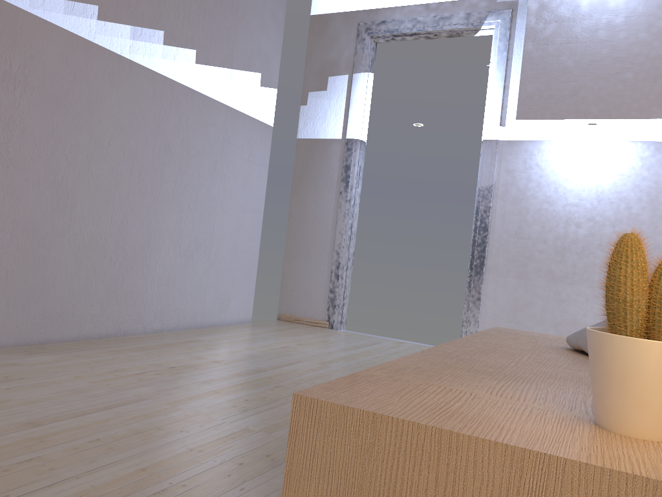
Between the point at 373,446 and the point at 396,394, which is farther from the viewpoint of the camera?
the point at 396,394

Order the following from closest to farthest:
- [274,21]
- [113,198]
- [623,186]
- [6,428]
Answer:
[6,428] < [113,198] < [623,186] < [274,21]

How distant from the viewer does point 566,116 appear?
3.12 meters

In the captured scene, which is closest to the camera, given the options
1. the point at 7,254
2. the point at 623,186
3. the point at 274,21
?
the point at 7,254

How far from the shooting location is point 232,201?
350 cm

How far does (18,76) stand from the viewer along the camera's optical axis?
2.21m

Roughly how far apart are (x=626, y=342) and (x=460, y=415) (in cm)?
23

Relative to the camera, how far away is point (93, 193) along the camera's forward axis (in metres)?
2.58

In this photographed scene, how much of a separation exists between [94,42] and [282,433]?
191 centimetres

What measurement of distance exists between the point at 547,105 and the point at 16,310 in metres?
2.80

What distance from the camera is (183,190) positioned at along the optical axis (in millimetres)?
3103

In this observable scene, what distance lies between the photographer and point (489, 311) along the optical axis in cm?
345

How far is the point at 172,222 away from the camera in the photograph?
9.99ft

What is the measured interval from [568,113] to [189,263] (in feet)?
7.34

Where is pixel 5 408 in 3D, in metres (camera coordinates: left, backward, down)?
(0.87, -1.54, 0.43)

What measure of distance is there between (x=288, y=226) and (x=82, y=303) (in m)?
1.78

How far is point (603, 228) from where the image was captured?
3.21m

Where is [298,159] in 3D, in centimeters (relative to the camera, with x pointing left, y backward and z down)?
(23, -411, -64)

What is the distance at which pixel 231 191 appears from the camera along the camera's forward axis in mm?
3476

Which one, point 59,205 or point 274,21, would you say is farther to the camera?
point 274,21

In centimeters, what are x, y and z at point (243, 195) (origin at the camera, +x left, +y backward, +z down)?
(55, -359, -33)

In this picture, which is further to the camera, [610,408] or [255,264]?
[255,264]

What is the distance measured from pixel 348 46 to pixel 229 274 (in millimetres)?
1791
